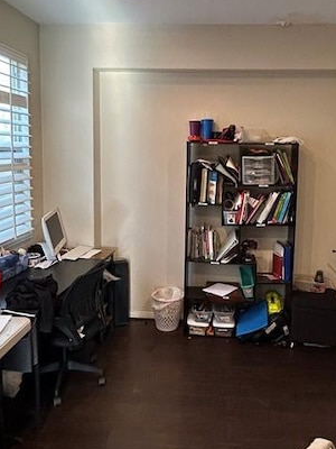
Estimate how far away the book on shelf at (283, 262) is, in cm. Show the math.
Endpoints: (283, 242), (281, 281)
True span ≈ 35.5 cm
Span in the image = sqrt((283 - 281)^2 + (281 - 242)^2) = 39 px
Focal length ≈ 370 px
Distance = focal length * true span / span in the image = 370 * 35.5 / 39 = 336.8 cm
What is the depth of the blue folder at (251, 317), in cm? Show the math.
Endpoints: (264, 300), (237, 338)
True span ≈ 41.2 cm
Span in the image = sqrt((264 - 237)^2 + (338 - 300)^2) = 47 px
Distance = focal length * true span / span in the image = 370 * 41.2 / 47 = 324.3 cm
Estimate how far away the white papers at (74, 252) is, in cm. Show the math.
Endpoints: (60, 257), (93, 248)
True span ≈ 30.5 cm
Span in the image = sqrt((93 - 60)^2 + (257 - 248)^2) = 34 px
Distance = focal length * true span / span in the image = 370 * 30.5 / 34 = 331.9 cm
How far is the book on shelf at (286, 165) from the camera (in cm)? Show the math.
Endpoints: (281, 149), (289, 184)
True span ≈ 31.0 cm
Span in the image = sqrt((289 - 281)^2 + (184 - 149)^2) = 36 px
Distance = focal length * true span / span in the image = 370 * 31.0 / 36 = 318.6 cm
